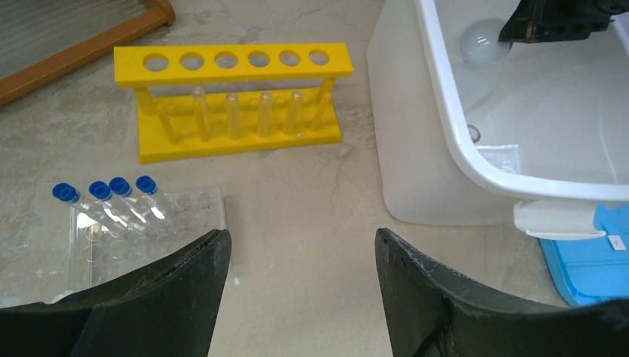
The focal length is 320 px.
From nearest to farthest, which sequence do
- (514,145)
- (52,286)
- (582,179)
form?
(52,286) < (582,179) < (514,145)

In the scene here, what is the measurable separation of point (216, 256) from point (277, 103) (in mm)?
300

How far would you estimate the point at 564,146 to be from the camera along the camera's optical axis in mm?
365

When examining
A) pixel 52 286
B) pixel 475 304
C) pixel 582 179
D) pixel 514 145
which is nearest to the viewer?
pixel 475 304

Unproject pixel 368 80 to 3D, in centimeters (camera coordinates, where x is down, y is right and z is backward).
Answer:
(-14.1, 7.7, -46.5)

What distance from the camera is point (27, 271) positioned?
0.956 ft

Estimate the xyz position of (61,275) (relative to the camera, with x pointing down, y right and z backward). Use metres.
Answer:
(0.089, -0.234, -0.295)

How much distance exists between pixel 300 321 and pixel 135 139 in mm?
266

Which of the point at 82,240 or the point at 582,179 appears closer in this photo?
the point at 82,240

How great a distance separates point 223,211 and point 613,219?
54.0 cm

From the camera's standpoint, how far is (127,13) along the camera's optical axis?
418mm

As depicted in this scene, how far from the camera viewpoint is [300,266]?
1.132 ft

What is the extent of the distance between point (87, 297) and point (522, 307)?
0.093 meters

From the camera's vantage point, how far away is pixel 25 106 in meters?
0.347

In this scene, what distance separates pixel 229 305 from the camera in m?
0.316

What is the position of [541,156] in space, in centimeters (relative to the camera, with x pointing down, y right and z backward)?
(-2.7, 28.2, -39.3)

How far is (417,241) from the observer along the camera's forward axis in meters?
0.385

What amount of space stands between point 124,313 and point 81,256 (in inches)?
11.94

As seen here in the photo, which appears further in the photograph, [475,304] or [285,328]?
[285,328]

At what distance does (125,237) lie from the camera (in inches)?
12.54

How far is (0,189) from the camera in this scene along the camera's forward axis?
0.312 metres

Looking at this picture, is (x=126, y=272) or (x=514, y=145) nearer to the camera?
(x=126, y=272)

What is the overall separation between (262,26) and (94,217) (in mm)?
326
